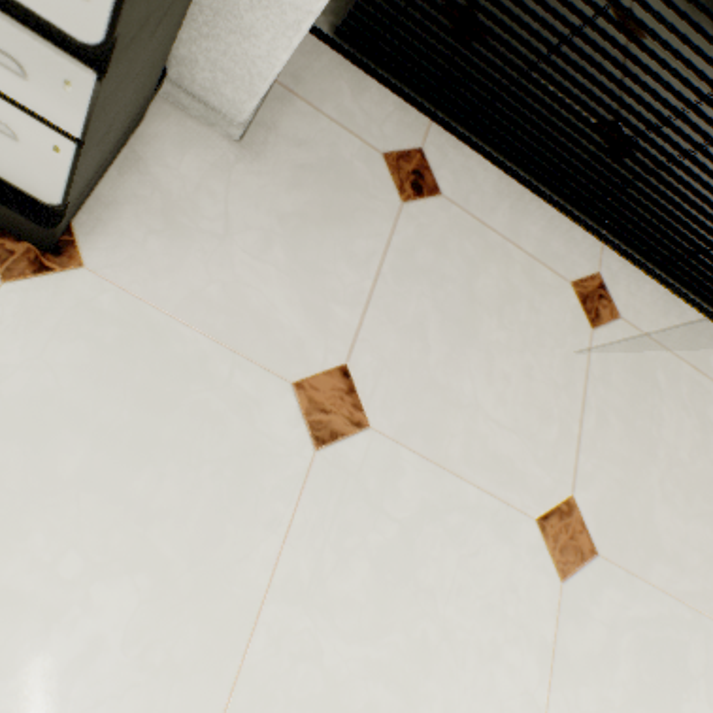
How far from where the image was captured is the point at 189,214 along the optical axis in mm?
1347

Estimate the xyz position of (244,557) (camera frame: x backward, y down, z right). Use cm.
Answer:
(-127, 39, -23)

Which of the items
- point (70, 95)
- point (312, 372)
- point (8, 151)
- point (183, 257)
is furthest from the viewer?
point (312, 372)

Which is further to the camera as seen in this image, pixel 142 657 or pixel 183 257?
pixel 183 257

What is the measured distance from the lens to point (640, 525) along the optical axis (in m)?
1.90

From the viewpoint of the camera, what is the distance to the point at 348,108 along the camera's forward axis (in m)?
1.67

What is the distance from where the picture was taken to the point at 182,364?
127 centimetres

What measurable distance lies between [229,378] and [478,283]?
822 millimetres

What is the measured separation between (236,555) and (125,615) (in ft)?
0.75

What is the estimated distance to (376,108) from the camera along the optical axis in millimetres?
1732

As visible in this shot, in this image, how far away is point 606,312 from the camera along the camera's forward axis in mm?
2057

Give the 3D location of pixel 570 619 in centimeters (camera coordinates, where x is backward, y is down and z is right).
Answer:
(-169, 62, 51)

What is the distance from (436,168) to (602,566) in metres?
1.18

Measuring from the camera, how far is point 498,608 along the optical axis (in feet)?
5.18

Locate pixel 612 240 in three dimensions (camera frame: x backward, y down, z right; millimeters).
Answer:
(-2169, -422, 873)

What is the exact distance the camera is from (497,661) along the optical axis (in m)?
1.54

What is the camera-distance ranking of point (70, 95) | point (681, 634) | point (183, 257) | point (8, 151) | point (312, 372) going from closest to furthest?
point (70, 95) < point (8, 151) < point (183, 257) < point (312, 372) < point (681, 634)

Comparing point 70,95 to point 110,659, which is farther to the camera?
point 110,659

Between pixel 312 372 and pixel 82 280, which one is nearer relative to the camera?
pixel 82 280

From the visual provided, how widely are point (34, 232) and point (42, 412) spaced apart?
0.35 meters

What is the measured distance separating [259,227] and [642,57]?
7.04 feet

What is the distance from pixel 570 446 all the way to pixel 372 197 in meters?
0.89

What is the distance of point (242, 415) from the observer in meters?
1.33
